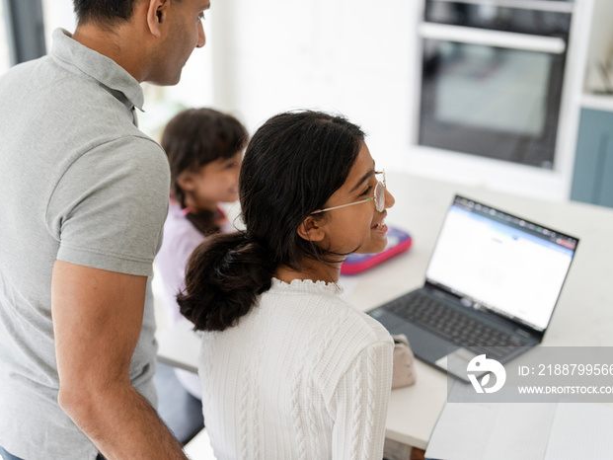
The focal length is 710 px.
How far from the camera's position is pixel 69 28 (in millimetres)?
3047

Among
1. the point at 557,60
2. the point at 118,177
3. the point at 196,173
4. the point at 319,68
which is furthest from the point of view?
the point at 319,68

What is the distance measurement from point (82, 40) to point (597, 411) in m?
1.16

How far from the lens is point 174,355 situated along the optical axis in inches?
62.3

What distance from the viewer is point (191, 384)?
6.00 feet

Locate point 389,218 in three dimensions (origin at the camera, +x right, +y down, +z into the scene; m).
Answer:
(0.25, -0.03, 2.19)

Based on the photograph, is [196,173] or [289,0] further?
[289,0]

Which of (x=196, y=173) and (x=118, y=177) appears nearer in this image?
(x=118, y=177)

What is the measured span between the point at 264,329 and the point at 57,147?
1.41 feet

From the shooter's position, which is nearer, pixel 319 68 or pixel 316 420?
pixel 316 420

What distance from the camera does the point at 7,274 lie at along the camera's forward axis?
1152 mm

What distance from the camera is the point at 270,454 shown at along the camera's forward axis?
119cm

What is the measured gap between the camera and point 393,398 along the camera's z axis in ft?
4.61

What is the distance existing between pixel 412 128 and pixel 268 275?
9.40 ft

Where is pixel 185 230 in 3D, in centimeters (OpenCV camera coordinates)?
(-31, 0, 182)

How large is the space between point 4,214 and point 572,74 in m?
2.94

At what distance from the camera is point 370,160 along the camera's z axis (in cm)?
122

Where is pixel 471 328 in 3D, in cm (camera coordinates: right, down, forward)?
(37, 22, 162)

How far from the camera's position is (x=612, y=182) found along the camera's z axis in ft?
10.6

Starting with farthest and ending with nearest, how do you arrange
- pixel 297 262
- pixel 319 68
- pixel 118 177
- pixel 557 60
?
1. pixel 319 68
2. pixel 557 60
3. pixel 297 262
4. pixel 118 177

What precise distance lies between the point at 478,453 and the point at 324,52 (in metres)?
3.01

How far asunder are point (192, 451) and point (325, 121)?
3.68 feet

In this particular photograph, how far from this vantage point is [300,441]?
114 centimetres
